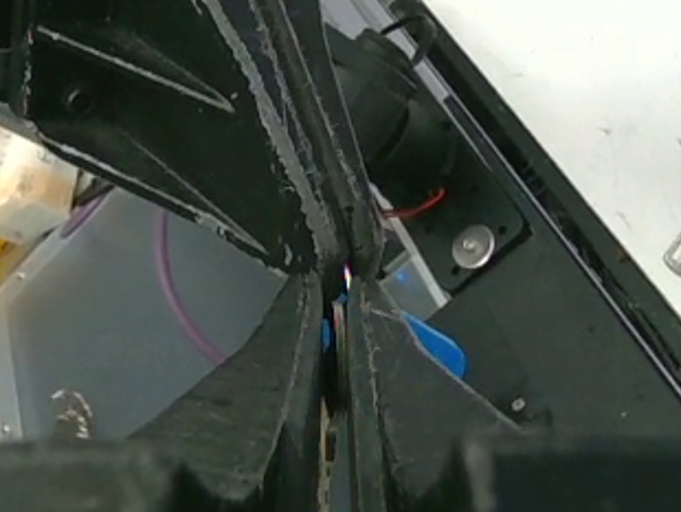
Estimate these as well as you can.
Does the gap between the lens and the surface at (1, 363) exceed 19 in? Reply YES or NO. YES
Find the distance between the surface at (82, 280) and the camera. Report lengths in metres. 0.842 m
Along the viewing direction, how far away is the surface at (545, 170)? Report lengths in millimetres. 550 mm
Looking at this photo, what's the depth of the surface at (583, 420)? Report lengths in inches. 18.8 in
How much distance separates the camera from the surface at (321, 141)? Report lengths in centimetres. 14.8 cm
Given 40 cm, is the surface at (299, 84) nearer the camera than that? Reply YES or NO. YES
